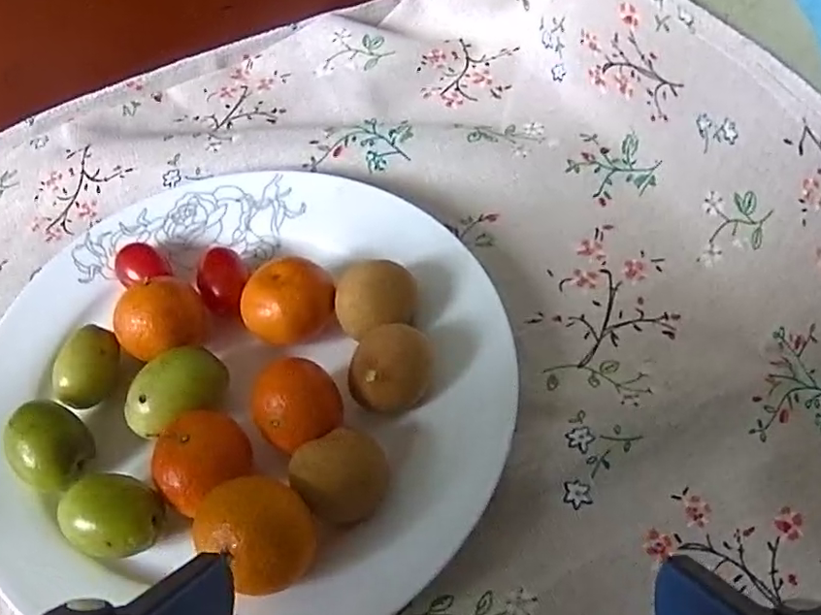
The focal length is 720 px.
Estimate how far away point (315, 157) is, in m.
0.308
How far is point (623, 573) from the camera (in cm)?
21.3
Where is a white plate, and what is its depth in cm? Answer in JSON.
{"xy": [444, 448], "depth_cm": 22.6}
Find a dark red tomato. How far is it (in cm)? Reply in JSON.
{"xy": [223, 274], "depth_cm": 25.2}
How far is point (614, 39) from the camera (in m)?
0.273
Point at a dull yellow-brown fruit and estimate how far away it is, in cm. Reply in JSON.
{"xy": [391, 366], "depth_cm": 22.5}
